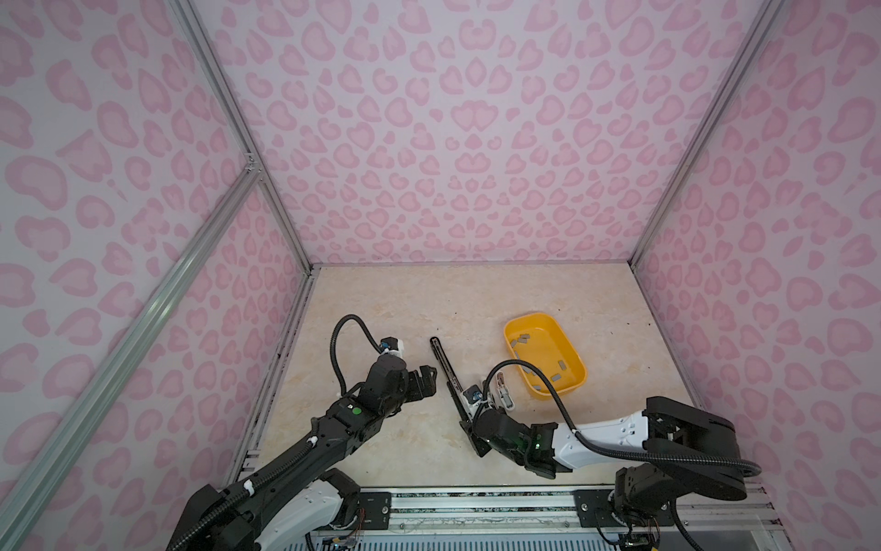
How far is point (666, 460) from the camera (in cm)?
42.9
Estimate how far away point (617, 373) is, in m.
0.961
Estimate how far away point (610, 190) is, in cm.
105.9
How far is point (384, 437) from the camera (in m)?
0.851
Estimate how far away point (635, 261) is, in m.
1.243
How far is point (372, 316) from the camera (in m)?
1.096
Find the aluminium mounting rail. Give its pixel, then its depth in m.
(545, 518), 0.737 m
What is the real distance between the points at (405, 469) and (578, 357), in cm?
52.1
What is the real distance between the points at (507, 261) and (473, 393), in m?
0.646
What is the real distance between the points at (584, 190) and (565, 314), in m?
0.389
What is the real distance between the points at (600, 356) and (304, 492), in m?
0.812
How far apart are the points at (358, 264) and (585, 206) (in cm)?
81.1
